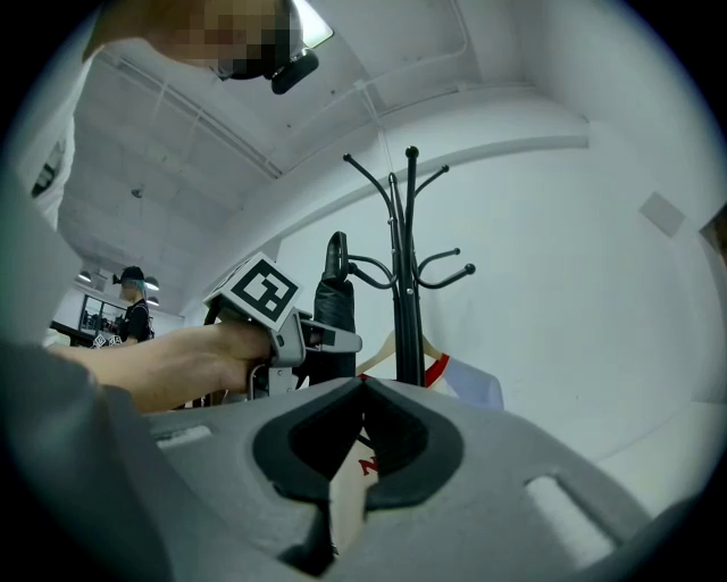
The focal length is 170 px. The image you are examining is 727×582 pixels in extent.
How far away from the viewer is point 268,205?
1.932 m

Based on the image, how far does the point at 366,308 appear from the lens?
761 millimetres

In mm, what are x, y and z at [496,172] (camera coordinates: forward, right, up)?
(636, 675, 597)

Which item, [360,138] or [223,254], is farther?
[223,254]

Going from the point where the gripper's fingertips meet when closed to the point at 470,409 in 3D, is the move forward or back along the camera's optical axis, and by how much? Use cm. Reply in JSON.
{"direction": "back", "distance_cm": 4.6}

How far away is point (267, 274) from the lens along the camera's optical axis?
16.4 cm

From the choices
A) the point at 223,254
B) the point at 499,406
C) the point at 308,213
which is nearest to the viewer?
the point at 499,406

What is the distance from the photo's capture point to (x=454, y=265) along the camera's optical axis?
2.048 ft

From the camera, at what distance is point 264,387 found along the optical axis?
0.481 ft

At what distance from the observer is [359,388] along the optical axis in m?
0.096

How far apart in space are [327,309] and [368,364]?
189 mm

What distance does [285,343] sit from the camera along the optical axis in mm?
154

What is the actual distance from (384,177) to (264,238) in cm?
134.6

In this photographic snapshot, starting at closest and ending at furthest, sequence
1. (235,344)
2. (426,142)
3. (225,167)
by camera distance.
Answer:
(235,344)
(426,142)
(225,167)

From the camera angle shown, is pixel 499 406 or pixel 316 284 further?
pixel 316 284

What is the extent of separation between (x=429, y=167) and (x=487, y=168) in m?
0.324

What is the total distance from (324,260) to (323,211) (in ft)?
1.469

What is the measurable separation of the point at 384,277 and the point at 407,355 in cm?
50.9

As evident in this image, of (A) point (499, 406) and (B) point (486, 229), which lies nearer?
(A) point (499, 406)

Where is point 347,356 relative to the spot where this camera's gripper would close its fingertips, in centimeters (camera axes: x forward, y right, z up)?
(12.6, -1.7, -4.1)

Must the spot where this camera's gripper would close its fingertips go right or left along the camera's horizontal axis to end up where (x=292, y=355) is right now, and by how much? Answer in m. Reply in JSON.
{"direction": "left", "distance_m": 0.063}

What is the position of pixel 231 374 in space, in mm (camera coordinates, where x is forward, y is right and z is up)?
(134, -130, -83)

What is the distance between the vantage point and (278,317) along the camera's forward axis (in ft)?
0.508

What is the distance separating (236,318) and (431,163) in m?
1.133

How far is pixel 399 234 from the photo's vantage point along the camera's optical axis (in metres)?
0.378

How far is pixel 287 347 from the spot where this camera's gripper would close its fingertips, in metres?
0.083

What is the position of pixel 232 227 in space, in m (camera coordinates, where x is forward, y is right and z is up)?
(2.729, -2.529, 1.196)
